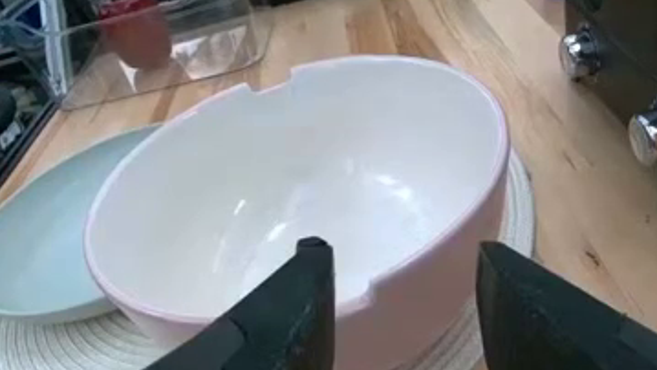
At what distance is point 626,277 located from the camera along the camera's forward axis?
0.285 metres

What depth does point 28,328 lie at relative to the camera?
0.352m

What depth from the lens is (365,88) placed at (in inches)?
13.04

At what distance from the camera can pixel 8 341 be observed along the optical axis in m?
0.348

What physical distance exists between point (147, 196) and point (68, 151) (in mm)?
302

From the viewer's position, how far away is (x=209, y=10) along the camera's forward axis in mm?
599

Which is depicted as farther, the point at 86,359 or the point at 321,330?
the point at 86,359

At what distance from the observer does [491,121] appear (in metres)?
0.258

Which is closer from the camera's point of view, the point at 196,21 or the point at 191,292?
the point at 191,292

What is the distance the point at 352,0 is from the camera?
0.692 m

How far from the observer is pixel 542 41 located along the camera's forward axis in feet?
1.624

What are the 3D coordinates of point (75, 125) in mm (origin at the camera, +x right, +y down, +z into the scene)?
(-250, -59, 604)

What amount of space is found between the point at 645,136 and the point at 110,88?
521mm

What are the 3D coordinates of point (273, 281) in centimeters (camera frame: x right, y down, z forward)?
(-0.8, 1.4, 8.8)

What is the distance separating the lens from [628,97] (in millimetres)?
338

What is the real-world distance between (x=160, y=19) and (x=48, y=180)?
0.217m

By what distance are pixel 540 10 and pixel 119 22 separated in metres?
0.403

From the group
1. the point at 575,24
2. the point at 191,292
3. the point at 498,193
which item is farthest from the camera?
the point at 575,24

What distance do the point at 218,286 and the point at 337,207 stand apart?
81 millimetres

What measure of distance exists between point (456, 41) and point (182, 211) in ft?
1.072

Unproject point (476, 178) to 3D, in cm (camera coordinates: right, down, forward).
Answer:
(7.0, -0.3, 28.4)

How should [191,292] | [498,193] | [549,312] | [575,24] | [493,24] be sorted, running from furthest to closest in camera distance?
[493,24]
[575,24]
[191,292]
[498,193]
[549,312]

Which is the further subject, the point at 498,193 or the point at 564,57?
the point at 564,57
